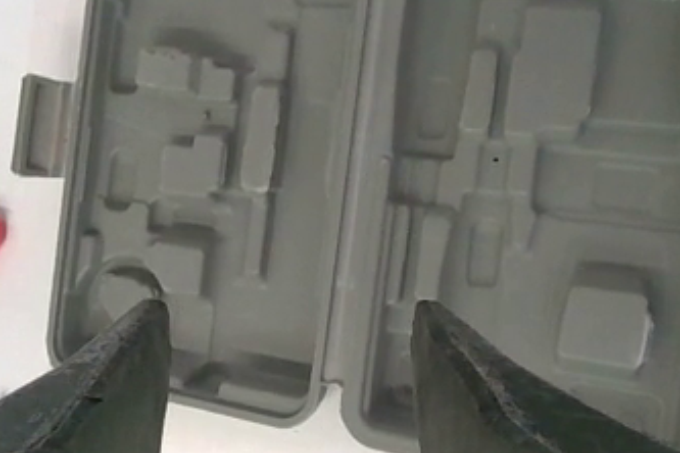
Does the end effector need a leftward or rightward shift to align with the grey tool case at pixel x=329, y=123?
Right

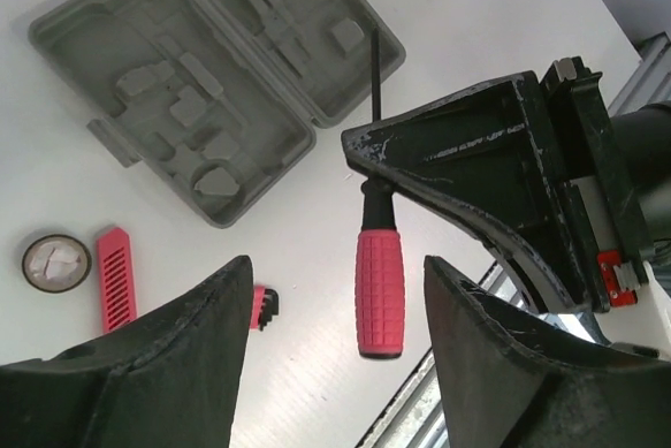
Does the end effector need a leftward or rightward shift to align with the grey case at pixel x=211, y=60?
Left

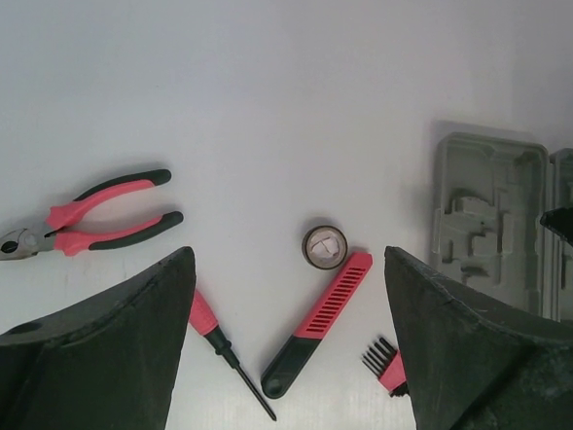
Does the end effector need a leftward or rightward shift to align with the pliers?
Left

